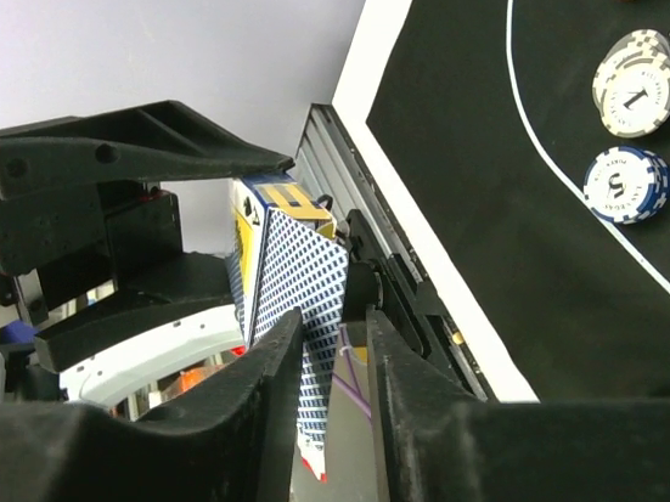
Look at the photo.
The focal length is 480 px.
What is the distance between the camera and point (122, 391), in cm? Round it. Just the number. 46
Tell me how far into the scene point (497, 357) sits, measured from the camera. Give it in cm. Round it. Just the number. 36
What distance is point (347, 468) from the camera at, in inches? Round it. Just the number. 24
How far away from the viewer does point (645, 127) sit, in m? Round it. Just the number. 0.24
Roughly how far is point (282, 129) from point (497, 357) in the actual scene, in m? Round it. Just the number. 0.46
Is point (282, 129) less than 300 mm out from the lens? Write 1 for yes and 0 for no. 0
